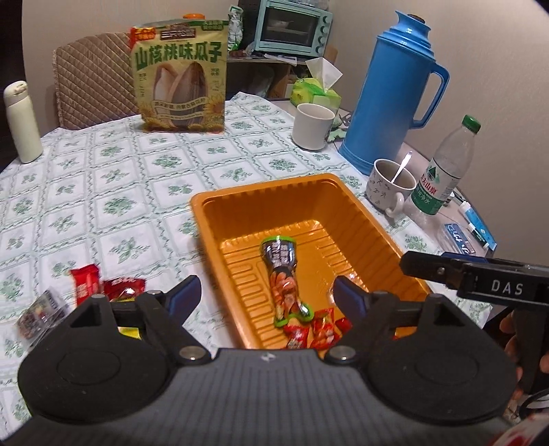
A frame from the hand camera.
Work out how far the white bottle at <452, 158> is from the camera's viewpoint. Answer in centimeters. 32.6 cm.
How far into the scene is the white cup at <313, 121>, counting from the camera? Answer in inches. 19.2 in.
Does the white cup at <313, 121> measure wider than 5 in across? No.
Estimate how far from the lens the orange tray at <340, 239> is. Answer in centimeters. 35.3 cm.
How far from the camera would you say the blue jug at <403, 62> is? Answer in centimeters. 35.3 cm.
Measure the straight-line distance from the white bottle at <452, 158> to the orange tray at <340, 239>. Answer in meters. 0.234 m.
